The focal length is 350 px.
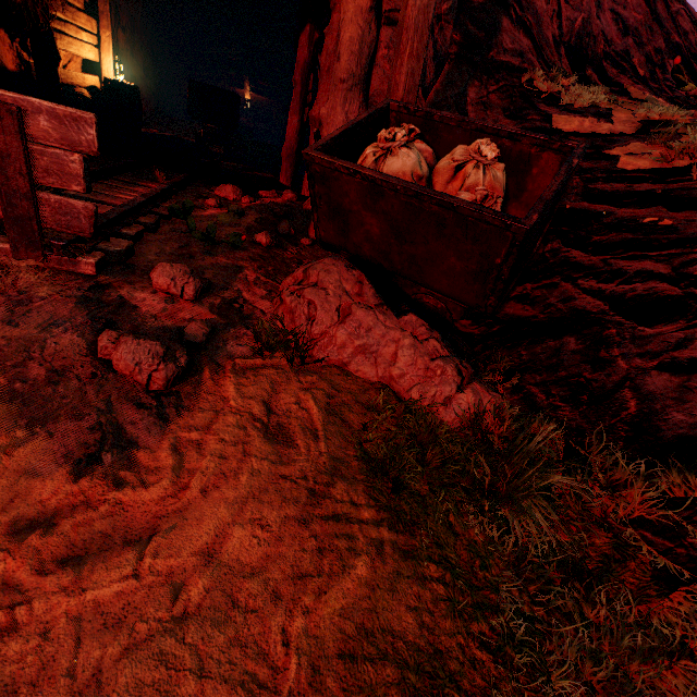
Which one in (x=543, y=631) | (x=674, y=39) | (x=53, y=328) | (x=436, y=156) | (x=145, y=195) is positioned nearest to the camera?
(x=543, y=631)

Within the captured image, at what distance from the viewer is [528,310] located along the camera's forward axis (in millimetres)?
2523

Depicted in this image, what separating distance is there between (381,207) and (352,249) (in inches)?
19.8

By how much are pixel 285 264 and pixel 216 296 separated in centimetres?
89

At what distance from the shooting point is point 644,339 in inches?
79.2

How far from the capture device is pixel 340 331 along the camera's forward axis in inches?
87.4

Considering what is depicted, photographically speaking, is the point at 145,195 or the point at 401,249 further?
the point at 145,195

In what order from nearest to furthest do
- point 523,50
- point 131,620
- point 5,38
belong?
1. point 131,620
2. point 523,50
3. point 5,38

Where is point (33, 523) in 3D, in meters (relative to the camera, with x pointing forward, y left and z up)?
(1.30, 1.18, -0.65)

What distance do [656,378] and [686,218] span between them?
1.34 meters

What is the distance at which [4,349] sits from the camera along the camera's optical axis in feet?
5.68

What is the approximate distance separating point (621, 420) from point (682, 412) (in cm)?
25

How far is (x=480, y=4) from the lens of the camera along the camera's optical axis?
14.3 feet

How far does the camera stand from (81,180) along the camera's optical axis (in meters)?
1.92

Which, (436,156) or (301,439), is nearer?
(301,439)

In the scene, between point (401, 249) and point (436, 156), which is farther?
point (436, 156)

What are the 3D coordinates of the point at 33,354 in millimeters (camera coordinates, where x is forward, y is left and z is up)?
(1739, 1573, -30)

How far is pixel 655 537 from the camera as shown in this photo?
158 centimetres

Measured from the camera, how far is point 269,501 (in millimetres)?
1516

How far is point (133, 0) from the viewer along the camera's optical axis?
31.1 ft

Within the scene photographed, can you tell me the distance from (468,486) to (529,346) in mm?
1166

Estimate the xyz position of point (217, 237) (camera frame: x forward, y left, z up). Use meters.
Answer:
(3.31, 1.25, 1.05)

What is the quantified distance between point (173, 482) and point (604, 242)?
3.12 m
